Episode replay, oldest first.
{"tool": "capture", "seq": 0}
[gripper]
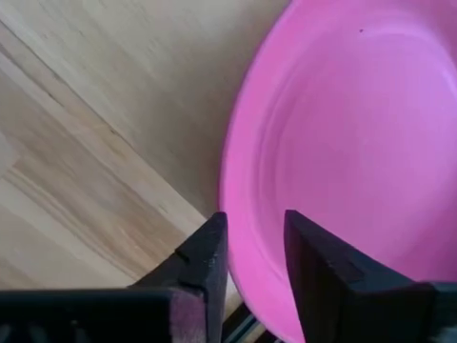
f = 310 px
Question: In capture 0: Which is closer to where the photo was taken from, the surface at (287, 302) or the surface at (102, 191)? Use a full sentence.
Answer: Weighing the surface at (287, 302) against the surface at (102, 191) for camera distance, the nearer is the surface at (287, 302).

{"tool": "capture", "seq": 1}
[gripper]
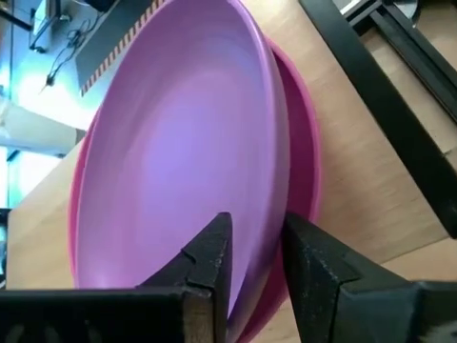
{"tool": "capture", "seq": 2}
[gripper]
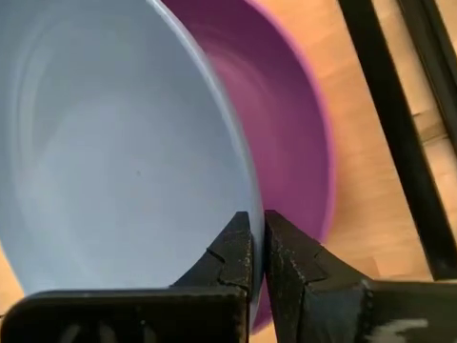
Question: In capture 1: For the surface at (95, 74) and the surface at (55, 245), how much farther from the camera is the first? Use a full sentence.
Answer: The range offset of the surface at (95, 74) beyond the surface at (55, 245) is 221.6 centimeters.

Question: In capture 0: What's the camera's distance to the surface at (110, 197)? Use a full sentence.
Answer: The distance between the lens and the surface at (110, 197) is 26.9 centimeters.

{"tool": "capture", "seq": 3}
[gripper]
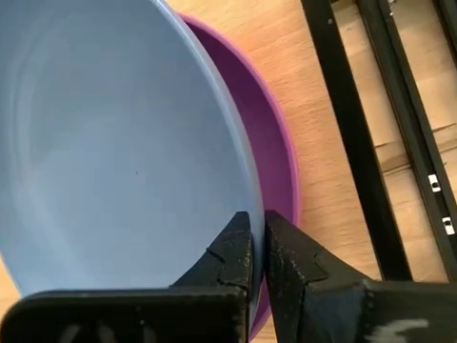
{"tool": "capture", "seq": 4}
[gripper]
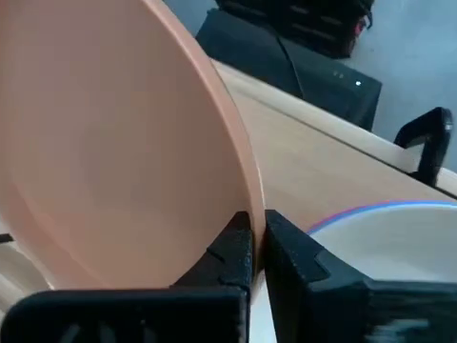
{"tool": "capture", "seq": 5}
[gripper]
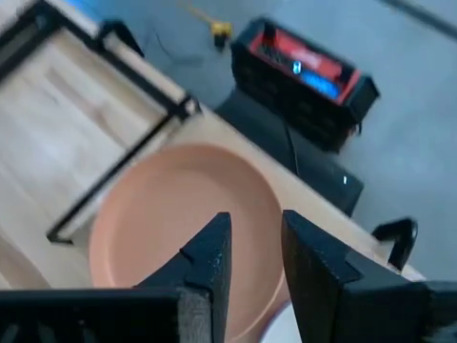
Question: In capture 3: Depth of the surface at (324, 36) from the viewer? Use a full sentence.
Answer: Seen from the camera, the surface at (324, 36) lies at a depth of 13.0 centimeters.

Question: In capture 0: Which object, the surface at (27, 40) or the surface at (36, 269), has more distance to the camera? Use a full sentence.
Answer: Between the surface at (27, 40) and the surface at (36, 269), the more distant from the lens is the surface at (36, 269).

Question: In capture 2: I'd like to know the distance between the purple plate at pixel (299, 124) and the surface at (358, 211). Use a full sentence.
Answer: A string stretched from the purple plate at pixel (299, 124) to the surface at (358, 211) would measure 5.4 centimeters.

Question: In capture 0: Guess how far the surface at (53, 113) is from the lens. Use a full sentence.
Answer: Relative to the camera, the surface at (53, 113) sits at a depth of 23.9 centimeters.

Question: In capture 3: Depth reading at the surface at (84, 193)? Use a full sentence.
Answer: The estimated depth of the surface at (84, 193) from the camera is 17.0 centimeters.

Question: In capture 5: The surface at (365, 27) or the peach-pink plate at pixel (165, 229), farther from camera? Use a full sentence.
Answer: Measured from the camera, the farther of the surface at (365, 27) and the peach-pink plate at pixel (165, 229) is the surface at (365, 27).

